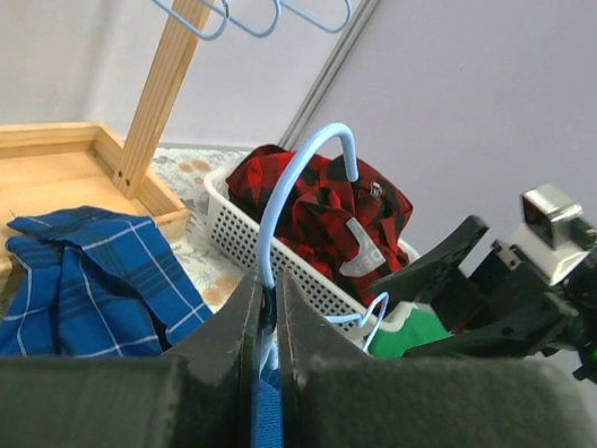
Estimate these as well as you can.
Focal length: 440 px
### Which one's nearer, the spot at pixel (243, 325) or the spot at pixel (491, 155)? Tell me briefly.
The closer one is the spot at pixel (243, 325).

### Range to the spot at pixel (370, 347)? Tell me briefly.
I'd say 686 millimetres.

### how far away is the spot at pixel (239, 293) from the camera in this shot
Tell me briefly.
Maybe 116 millimetres.

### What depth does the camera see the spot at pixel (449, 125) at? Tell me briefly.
Depth: 871 millimetres.

